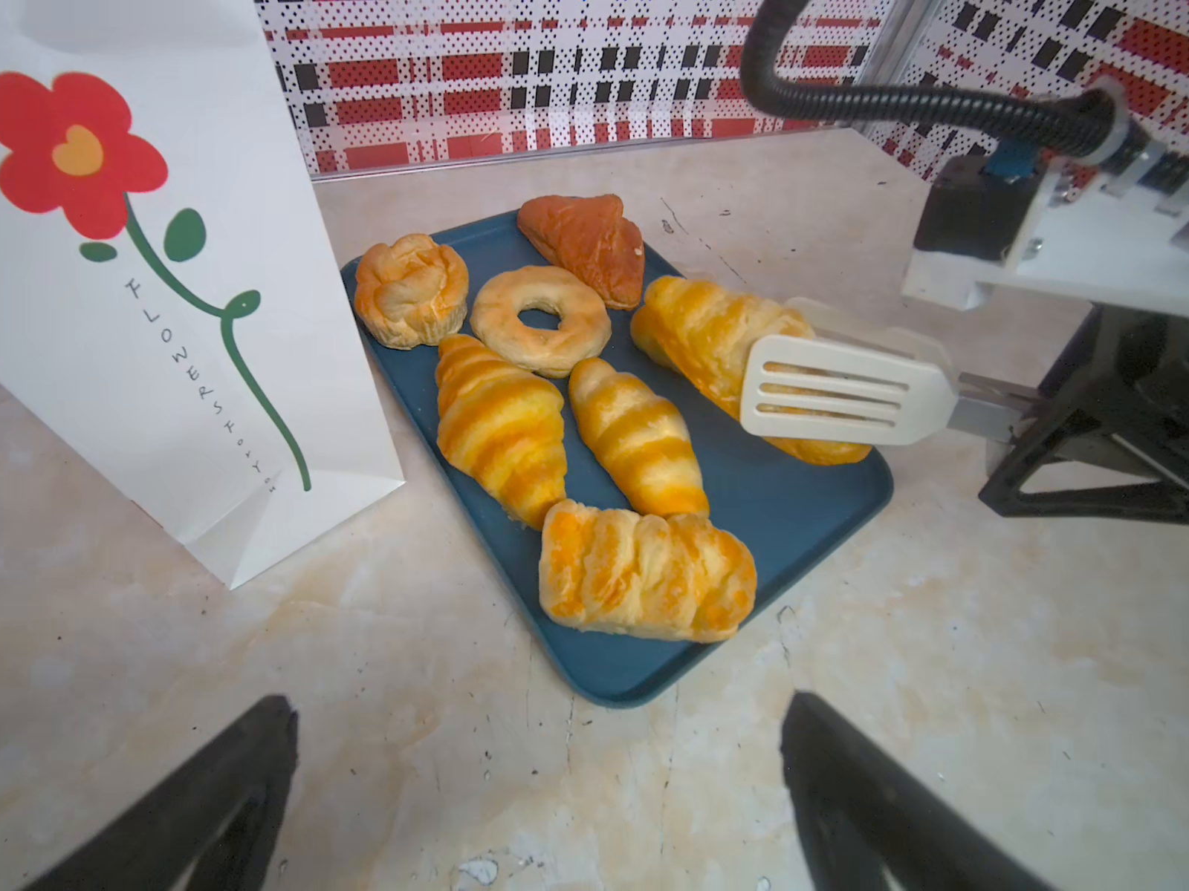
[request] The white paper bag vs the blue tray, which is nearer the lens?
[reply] white paper bag
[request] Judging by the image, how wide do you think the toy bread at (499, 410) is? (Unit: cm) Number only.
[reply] 9.3
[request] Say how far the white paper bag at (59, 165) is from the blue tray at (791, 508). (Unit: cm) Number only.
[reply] 37.4
